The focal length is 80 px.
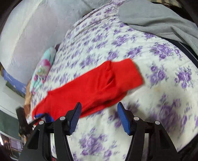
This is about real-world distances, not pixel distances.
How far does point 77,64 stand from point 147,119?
323 mm

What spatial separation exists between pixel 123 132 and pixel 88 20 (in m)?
0.731

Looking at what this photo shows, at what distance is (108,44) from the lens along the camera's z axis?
0.275 m

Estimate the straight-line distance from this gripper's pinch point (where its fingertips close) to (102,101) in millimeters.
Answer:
31

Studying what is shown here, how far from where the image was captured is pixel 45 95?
405mm

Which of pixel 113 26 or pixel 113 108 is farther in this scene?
pixel 113 26

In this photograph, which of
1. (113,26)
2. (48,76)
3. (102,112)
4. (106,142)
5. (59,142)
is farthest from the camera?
(48,76)

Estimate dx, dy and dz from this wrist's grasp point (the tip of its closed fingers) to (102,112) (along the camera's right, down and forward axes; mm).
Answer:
(6, 27, 35)

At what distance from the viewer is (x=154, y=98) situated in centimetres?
11.4

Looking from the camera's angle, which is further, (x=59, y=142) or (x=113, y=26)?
(x=113, y=26)

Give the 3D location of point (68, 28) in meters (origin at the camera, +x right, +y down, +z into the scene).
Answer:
(-0.305, -0.560, 0.560)

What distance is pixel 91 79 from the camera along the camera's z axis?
205 millimetres

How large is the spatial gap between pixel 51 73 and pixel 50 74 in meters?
0.034

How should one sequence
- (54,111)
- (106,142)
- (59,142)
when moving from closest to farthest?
1. (59,142)
2. (106,142)
3. (54,111)

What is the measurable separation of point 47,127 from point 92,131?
0.118 meters

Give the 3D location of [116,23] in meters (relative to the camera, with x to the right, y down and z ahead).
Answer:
(0.103, -0.364, 0.337)

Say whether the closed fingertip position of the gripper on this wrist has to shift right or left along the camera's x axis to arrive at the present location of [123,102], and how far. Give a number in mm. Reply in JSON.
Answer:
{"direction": "right", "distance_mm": 48}

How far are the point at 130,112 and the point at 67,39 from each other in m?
0.786

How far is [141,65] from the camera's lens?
0.529 feet

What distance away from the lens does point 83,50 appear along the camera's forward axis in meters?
0.374

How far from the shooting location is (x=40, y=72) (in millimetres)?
483

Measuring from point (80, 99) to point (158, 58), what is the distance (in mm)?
242

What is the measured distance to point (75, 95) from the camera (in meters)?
0.236

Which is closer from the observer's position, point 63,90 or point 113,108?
point 113,108

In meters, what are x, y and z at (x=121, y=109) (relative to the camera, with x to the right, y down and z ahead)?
(0.031, 0.034, 0.100)

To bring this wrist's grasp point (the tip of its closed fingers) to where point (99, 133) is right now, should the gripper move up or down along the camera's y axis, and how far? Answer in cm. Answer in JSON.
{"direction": "down", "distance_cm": 7.1}

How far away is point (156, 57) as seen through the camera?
14.1 cm
